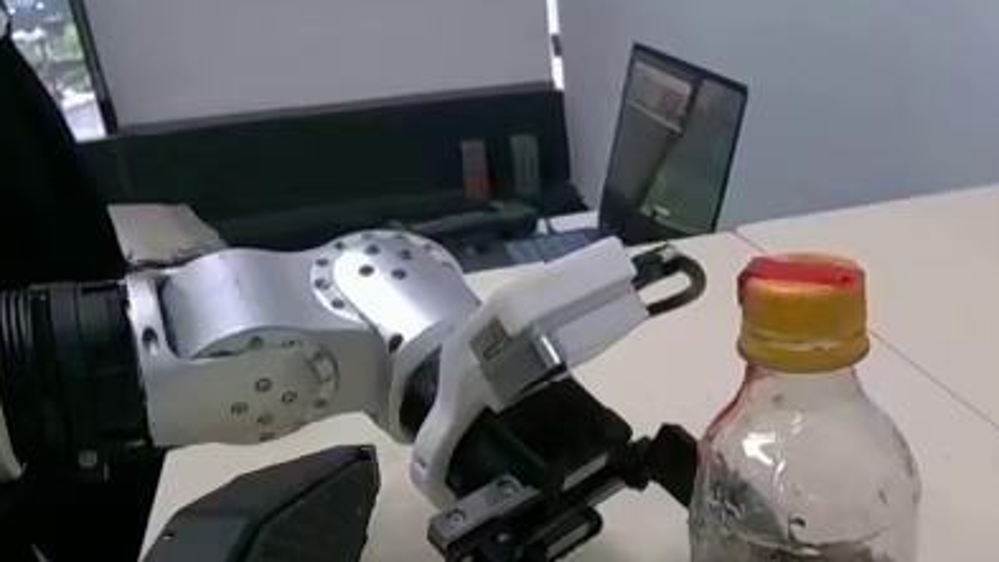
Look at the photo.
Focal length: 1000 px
Q: A robot ignoring depth compares the image sizes of the cap at [804, 303] and the laptop. Would it underestimate or overestimate the true size of the laptop relative to the cap at [804, 303]?
A: underestimate
Q: Suppose a gap were cut just big enough for the bottle at [804, 514] to drop through. Could the cap at [804, 303] be dropped through it?
A: yes
Q: Say someone nudges the cap at [804, 303] straight away from the middle of the picture. Would it slide left or right?
A: right
Q: From the middle of the image, which direction, left or right, should a sideways sweep go so that it reaches the border having never met the bottle at [804, 514]?
A: left
Q: If the camera may only move in a straight line, which of the bottle at [804, 514] or the laptop is the longer trip to bump?
A: the laptop
Q: Would placing the cap at [804, 303] require more free space than placing the bottle at [804, 514]?
A: no
